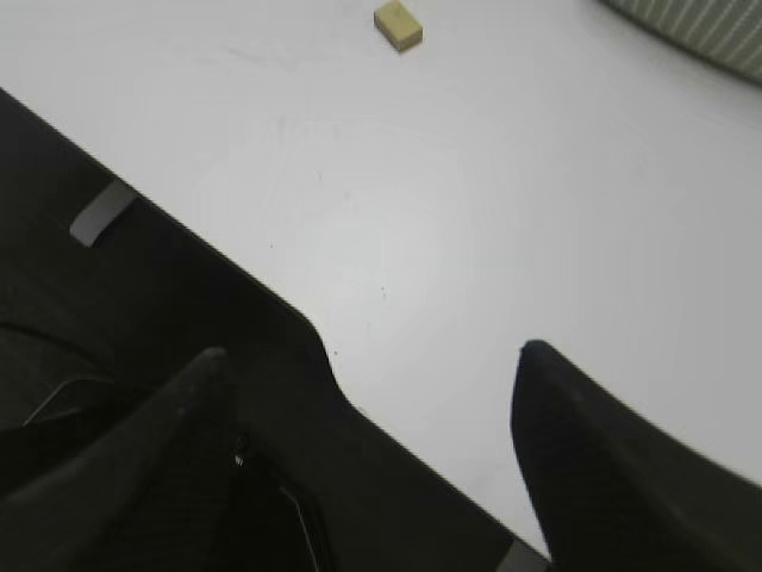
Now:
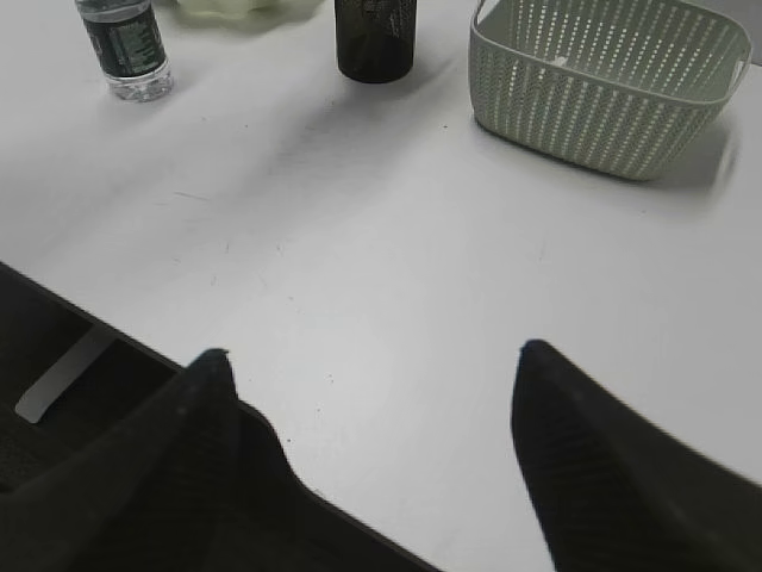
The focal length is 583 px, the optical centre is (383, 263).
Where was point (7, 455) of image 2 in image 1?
[64, 274]
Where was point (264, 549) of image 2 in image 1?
[300, 386]
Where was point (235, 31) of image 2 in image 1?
out of view
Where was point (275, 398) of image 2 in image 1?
[323, 305]
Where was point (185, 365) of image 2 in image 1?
[231, 257]
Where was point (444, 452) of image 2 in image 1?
[496, 385]
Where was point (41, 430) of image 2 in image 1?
[98, 254]
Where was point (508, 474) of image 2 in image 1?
hidden
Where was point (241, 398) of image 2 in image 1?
[289, 303]
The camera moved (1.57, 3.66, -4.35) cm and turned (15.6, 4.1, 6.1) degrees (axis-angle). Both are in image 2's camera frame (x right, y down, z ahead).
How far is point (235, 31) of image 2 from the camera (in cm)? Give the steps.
In image 1: out of view, so can't triangulate
Depth ≈ 62.4 cm
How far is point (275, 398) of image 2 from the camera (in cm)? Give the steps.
In image 1: (323, 305)
Lens distortion: small
Without the rotation = (323, 305) rotated by (-15.6, -4.1, -6.1) degrees = (289, 482)
Parallax in y = 482 - 398 = 84 px
Pixels from centre = 482 - 263 = 219 px
Depth = (focal length × move down - pixels from centre × move ahead) / parallax = (583 × 3.66 - 219 × (-4.35)) / 84 = (2133.78 - (-952.65)) / 84 = 3086.43 / 84 = 36.7 cm
